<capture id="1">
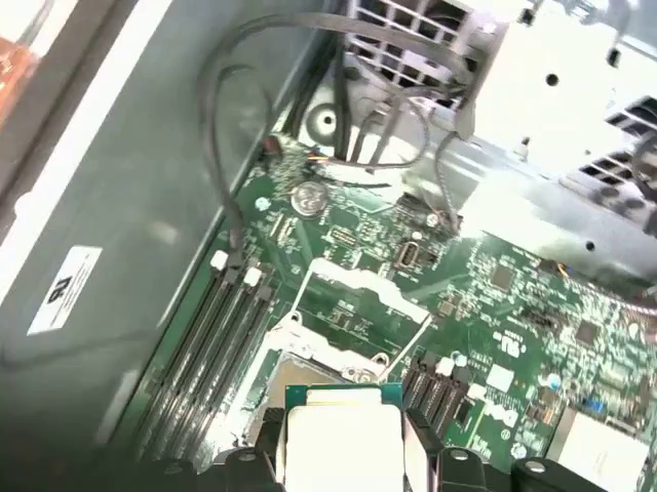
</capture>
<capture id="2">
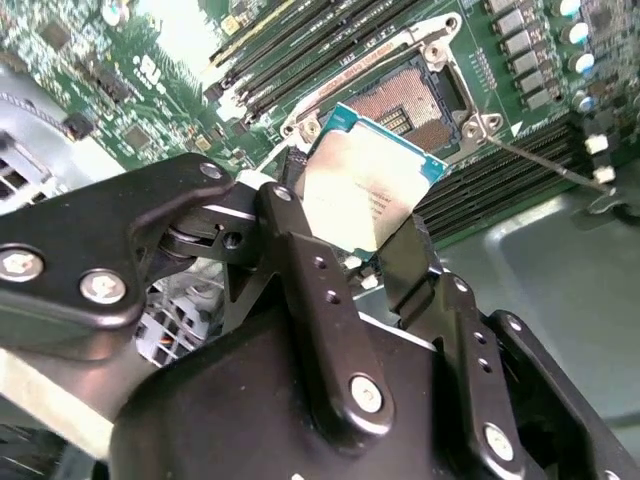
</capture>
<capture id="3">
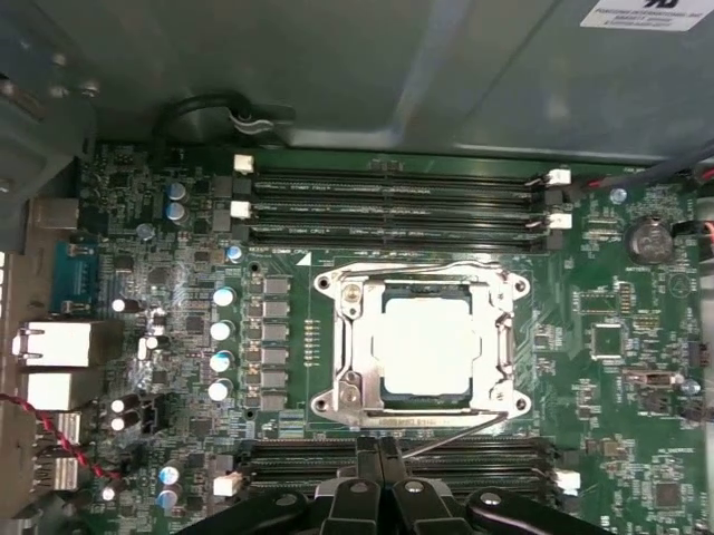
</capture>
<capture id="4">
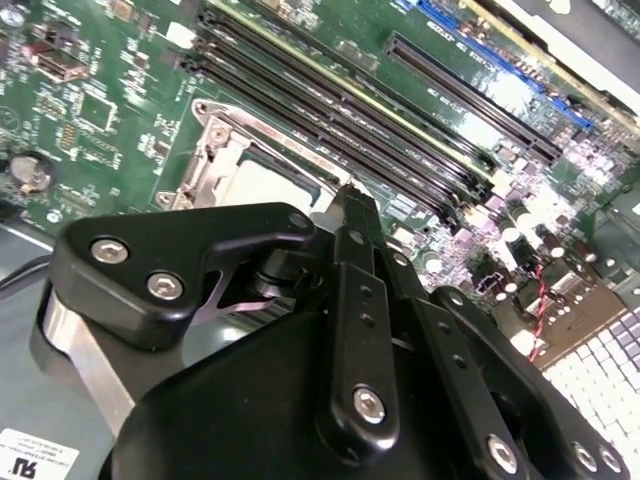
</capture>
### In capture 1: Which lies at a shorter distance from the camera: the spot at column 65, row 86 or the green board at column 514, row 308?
spot at column 65, row 86

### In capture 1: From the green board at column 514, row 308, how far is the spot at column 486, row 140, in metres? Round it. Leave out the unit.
0.12

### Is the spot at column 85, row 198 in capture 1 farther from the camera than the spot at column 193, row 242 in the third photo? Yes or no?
no

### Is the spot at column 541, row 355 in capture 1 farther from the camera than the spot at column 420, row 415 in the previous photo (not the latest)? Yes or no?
yes

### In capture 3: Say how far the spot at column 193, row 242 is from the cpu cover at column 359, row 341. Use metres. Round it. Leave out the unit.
0.09

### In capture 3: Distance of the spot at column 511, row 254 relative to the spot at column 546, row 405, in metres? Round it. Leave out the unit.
0.07

